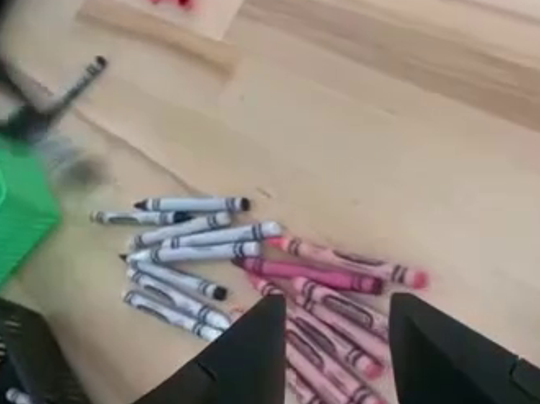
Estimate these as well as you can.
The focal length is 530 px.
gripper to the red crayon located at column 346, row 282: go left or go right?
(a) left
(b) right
(b) right
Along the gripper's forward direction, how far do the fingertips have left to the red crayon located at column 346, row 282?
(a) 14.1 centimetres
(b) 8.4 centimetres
(a) 14.1 centimetres
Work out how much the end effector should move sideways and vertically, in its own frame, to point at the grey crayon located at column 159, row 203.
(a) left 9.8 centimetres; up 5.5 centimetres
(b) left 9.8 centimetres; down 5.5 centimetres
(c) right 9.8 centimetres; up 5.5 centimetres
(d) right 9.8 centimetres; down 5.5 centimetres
(b) left 9.8 centimetres; down 5.5 centimetres
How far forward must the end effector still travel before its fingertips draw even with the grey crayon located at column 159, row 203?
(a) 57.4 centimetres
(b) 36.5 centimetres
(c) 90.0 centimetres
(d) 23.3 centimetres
(d) 23.3 centimetres
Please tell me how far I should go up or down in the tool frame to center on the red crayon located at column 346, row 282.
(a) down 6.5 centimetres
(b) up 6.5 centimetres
(a) down 6.5 centimetres
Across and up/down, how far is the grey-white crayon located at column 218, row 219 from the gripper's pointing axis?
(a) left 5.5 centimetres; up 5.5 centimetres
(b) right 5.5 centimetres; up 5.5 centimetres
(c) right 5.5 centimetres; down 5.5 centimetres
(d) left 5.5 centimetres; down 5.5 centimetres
(d) left 5.5 centimetres; down 5.5 centimetres
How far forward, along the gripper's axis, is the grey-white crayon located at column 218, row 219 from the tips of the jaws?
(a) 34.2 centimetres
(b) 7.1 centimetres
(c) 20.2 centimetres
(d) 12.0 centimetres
(c) 20.2 centimetres
